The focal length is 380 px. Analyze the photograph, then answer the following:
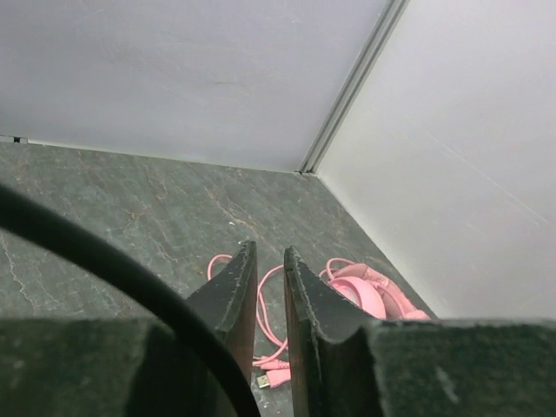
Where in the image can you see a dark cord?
(81, 252)

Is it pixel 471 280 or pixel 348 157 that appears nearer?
pixel 471 280

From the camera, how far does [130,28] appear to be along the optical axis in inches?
24.40

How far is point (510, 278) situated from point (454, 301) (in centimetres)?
10.6

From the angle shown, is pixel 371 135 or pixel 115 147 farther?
pixel 371 135

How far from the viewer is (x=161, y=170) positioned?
0.681 meters

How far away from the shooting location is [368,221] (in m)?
0.840

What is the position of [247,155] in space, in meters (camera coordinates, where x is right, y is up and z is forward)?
(-0.074, 0.128, 0.898)

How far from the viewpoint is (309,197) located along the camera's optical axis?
0.842 meters

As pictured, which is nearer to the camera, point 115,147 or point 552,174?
point 552,174

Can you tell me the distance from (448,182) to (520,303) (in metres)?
0.236

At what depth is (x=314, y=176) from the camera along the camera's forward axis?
944mm

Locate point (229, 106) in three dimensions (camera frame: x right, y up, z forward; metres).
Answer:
(-0.103, 0.217, 0.796)

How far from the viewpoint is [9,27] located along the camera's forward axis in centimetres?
55.1

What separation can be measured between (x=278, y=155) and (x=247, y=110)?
16.2cm

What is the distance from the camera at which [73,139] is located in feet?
2.282

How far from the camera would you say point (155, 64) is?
2.218 feet

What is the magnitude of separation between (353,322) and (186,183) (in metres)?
0.636
